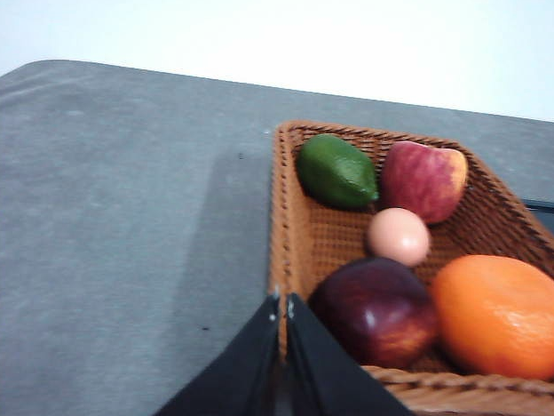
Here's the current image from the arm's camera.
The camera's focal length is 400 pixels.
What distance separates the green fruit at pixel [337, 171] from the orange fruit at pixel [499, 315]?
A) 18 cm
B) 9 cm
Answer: A
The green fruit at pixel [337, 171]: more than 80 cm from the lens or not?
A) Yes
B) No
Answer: B
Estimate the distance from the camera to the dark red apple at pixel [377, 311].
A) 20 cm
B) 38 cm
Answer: A
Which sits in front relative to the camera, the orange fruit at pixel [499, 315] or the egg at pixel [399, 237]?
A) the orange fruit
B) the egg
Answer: A
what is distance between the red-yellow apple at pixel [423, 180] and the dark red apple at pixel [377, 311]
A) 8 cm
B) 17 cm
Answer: B
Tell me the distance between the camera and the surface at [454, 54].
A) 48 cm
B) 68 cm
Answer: B
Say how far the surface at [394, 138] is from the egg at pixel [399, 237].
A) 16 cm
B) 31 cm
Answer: A
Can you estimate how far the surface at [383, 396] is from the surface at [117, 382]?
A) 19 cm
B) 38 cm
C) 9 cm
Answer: A
